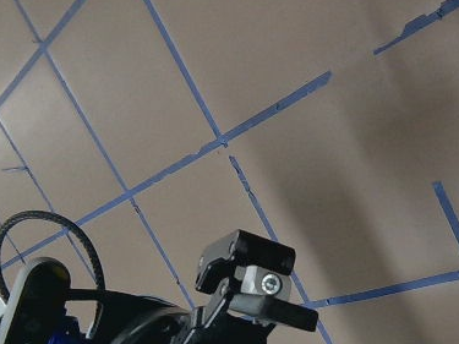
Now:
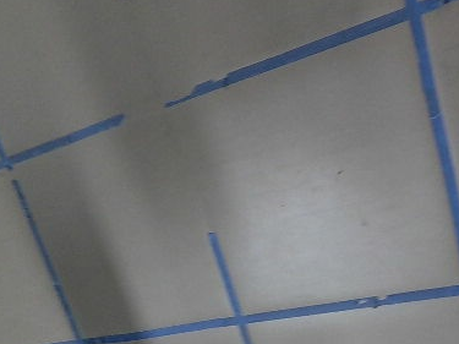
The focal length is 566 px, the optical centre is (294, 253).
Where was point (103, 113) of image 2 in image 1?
[309, 74]
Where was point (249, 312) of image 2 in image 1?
out of view
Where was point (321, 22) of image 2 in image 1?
out of view
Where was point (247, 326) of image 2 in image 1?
out of view
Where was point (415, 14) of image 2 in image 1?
out of view
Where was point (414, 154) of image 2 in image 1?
out of view
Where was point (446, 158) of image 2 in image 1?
out of view
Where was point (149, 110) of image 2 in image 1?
[358, 61]
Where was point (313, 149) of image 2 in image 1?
out of view
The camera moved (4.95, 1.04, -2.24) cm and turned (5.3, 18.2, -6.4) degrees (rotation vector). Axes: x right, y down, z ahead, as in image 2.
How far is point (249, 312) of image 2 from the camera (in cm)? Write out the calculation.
In image 1: out of view, so can't triangulate
Depth ≈ 60.9 cm
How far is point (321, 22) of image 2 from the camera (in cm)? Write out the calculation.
In image 1: out of view, so can't triangulate
Depth ≈ 47.8 cm
